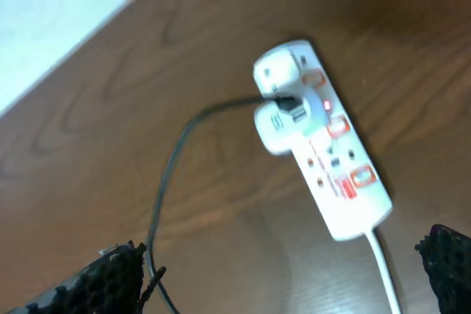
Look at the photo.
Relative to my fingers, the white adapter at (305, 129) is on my right.
